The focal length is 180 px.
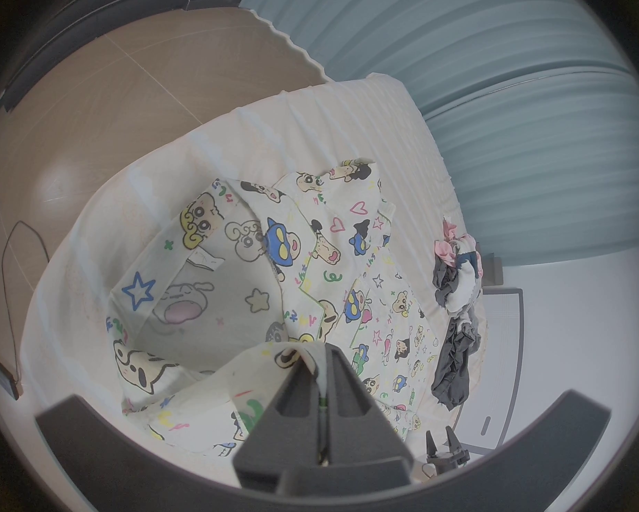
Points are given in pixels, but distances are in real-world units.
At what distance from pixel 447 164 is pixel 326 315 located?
1.47 m

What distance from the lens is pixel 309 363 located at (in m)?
0.07

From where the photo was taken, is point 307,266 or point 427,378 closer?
point 307,266

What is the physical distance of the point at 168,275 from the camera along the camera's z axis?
0.12 meters

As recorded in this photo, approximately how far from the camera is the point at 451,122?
80.3 cm

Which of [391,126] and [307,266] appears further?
[391,126]

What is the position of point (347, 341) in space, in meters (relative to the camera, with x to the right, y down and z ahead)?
(0.037, 0.113, 0.222)

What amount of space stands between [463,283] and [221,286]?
2.004 ft

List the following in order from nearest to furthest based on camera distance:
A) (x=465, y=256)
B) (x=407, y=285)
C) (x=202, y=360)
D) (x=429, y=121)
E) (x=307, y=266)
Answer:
(x=202, y=360)
(x=307, y=266)
(x=407, y=285)
(x=465, y=256)
(x=429, y=121)

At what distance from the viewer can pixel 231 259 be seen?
15.1cm

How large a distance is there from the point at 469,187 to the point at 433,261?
1.16 metres

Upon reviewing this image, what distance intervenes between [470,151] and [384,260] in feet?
4.30

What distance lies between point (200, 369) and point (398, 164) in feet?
1.75

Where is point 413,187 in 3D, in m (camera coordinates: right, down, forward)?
(0.263, -0.191, 0.447)

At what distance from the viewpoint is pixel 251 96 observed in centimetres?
62.6

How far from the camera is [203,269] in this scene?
0.13 m

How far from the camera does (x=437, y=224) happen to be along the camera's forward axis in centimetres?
55.5

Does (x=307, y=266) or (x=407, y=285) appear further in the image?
(x=407, y=285)

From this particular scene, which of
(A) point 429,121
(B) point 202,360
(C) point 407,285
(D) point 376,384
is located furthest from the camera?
(A) point 429,121

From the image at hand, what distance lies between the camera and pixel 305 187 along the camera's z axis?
206 mm

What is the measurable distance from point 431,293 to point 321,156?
17.92 inches

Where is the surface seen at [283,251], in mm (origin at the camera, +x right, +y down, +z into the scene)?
(-34, -4, 167)

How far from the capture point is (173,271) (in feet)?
0.39
